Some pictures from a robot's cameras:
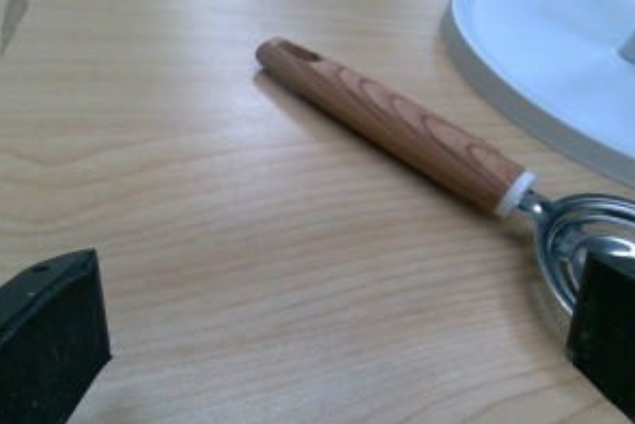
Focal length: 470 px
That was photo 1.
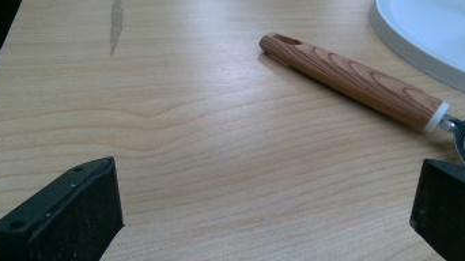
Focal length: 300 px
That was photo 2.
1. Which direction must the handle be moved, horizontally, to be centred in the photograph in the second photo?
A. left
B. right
A
